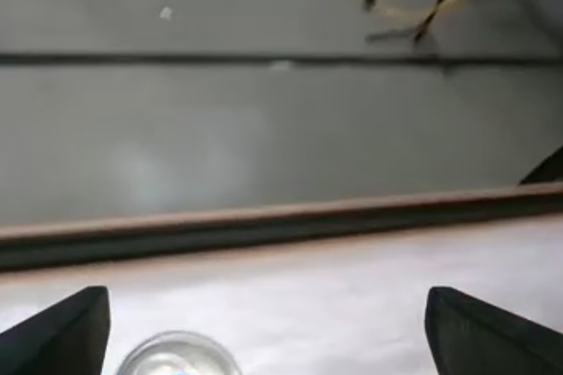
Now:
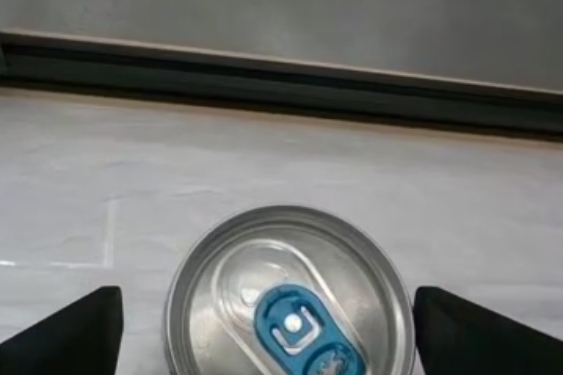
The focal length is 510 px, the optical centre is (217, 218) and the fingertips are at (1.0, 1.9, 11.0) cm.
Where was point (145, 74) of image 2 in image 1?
[49, 252]
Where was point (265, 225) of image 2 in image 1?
[158, 346]
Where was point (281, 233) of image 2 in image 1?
[169, 348]
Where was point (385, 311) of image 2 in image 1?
out of view
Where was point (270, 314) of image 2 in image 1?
out of view
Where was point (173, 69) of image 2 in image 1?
[70, 244]
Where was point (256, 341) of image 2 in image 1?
out of view
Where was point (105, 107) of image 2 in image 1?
[21, 283]
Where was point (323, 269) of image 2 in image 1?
[195, 364]
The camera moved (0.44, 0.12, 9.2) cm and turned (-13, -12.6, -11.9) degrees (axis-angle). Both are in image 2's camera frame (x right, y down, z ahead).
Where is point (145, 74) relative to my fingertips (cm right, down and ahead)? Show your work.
Match in image 1: (49, 252)
Lens distortion: small
Without the rotation = (49, 252) rotated by (13, 12.6, 11.9) degrees = (173, 114)
Shift in y = 114 - 74 = 40 px
Pixels from centre = 114 - 218 = -104 px
Depth = (focal length * move down - pixels from centre * move ahead) / shift = (510 * 0.12 - (-104) * 9.2) / 40 = (61.2 - (-956.8)) / 40 = 1018 / 40 = 25.4 cm
Right of the camera = (x - centre x) * depth / focal length = (145 - 217) * 25.4 / 510 = -3.6 cm
Down from the camera = (y - centre y) * depth / focal length = (74 - 218) * 25.4 / 510 = -7.2 cm
From the fingertips = (right, down, depth) - fingertips = (-3.6, -7.2, 25.4) - (1.0, 1.9, 11.0) = (-4.6, -9.1, 14.4) cm
Is that point where the fingertips would close? no
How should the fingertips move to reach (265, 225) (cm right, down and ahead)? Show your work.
Match in image 1: (158, 346)
Lens distortion: small, but the point shifts too little to triangulate reliably
Depth ~ 10.7 cm
Right of the camera = (x - centre x) * depth / focal length = (265 - 217) * 10.7 / 510 = 1.0 cm
Down from the camera = (y - centre y) * depth / focal length = (225 - 218) * 10.7 / 510 = 0.1 cm
From the fingertips = (right, down, depth) - fingertips = (1.0, 0.1, 10.7) - (1.0, 1.9, 11.0) = (0.0, -1.8, -0.3) cm
Is that point where the fingertips would close? maybe
